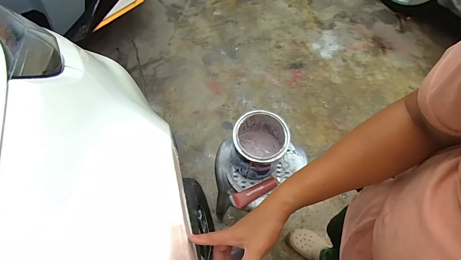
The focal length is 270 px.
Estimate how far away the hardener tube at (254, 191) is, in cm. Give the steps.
Edge pixels: (232, 203), (278, 183)
Real size ≈ 16.9 cm
Apparent size = sqrt((278 - 232)^2 + (203 - 183)^2) = 50 px
Distance = focal length * real size / apparent size = 270 * 16.9 / 50 = 91.3 cm
